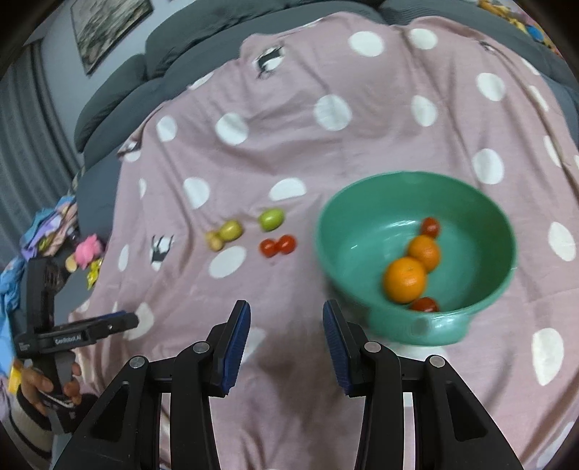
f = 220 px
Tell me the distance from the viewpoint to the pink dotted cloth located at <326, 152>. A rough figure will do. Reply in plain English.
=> The pink dotted cloth located at <326, 152> has a depth from the camera of 16 in.
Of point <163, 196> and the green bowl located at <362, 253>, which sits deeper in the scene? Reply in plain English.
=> Comparing point <163, 196> with the green bowl located at <362, 253>, the object at greater depth is point <163, 196>.
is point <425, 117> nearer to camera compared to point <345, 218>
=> No.
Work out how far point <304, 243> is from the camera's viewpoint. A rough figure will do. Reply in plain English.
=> Measured from the camera, point <304, 243> is 12 in away.
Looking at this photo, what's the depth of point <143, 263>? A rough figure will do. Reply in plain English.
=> In this image, the depth of point <143, 263> is roughly 16 in.
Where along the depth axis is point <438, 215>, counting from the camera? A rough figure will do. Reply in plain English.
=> The camera is separated from point <438, 215> by 10 in.
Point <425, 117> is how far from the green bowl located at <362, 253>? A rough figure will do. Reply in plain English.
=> The segment joining the green bowl located at <362, 253> and point <425, 117> has a length of 13 in.
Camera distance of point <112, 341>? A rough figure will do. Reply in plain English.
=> Point <112, 341> has a depth from the camera of 11 in.
